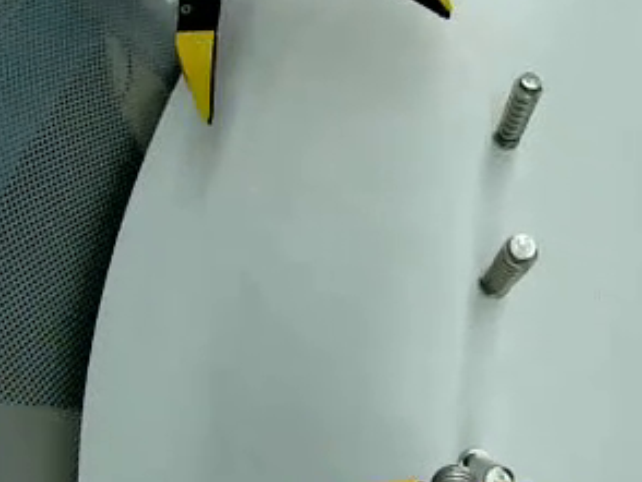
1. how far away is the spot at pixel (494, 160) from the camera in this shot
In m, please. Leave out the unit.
0.256
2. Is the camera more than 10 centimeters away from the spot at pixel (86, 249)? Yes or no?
yes
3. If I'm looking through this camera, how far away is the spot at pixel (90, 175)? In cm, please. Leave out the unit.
29.8
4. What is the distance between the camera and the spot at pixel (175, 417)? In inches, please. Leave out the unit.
9.0
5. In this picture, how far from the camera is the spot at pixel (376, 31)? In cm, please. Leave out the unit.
30.4
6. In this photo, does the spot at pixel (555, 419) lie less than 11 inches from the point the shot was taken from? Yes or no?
yes
